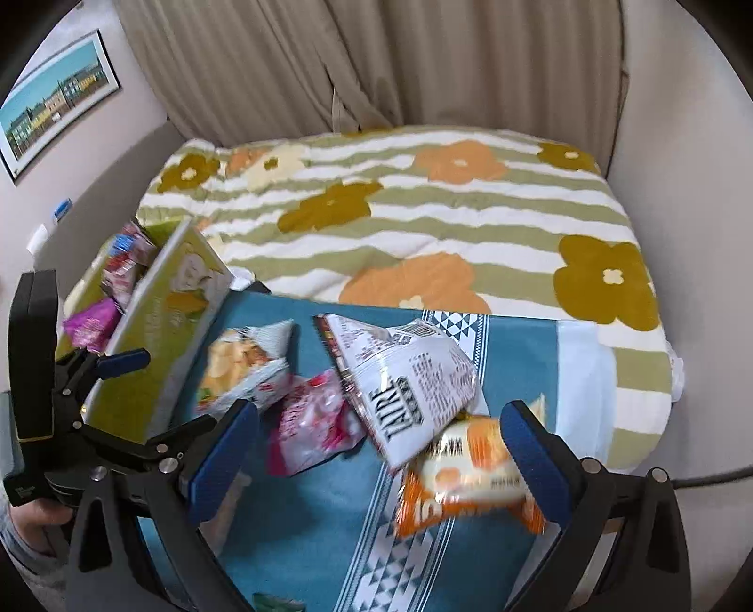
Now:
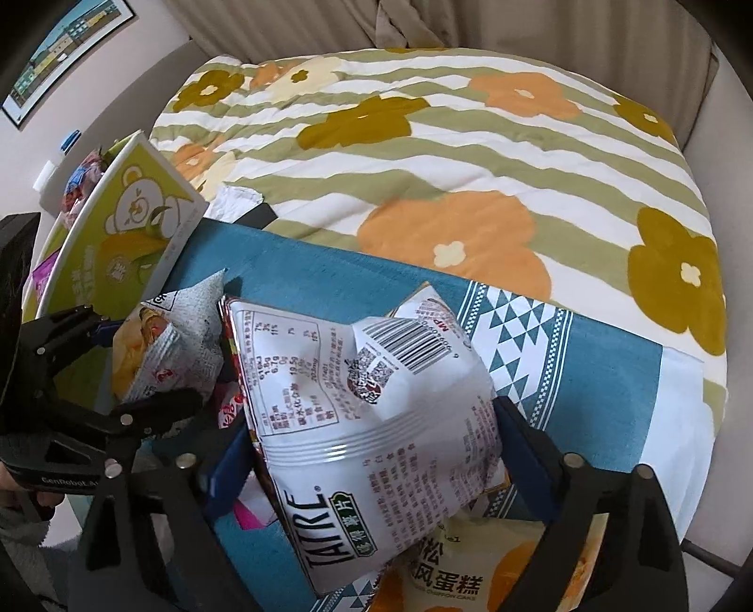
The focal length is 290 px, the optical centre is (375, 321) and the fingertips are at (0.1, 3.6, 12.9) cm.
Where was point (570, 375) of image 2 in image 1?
[492, 350]
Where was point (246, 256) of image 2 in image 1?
[275, 312]
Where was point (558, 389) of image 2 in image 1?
[486, 358]
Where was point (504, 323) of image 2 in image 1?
[447, 328]
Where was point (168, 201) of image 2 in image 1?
[209, 272]
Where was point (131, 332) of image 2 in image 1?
[233, 351]
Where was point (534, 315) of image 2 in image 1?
[464, 321]
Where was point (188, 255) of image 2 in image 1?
[225, 314]
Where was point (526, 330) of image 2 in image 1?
[460, 330]
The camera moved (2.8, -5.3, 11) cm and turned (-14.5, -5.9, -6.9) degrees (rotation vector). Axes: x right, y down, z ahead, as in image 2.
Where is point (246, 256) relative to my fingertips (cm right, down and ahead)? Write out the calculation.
Match in image 1: (275, 312)
Lens distortion: too large to triangulate
Depth by eye: about 21.4 cm
Right of the camera: about -10.5 cm
Down from the camera: about -5.3 cm
Offset = (right, down, depth) - fingertips = (-10.5, -5.3, 21.4) - (0.1, 3.6, 12.9) = (-10.6, -8.9, 8.5) cm
Between the fingers? no
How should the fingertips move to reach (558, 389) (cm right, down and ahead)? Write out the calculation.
Match in image 1: (486, 358)
Lens distortion: too large to triangulate
Depth by eye: about 13.1 cm
Right of the camera: about 9.9 cm
Down from the camera: about 3.7 cm
Offset = (right, down, depth) - fingertips = (9.9, 3.7, 13.1) - (0.1, 3.6, 12.9) = (9.8, 0.1, 0.2) cm
Between the fingers? no
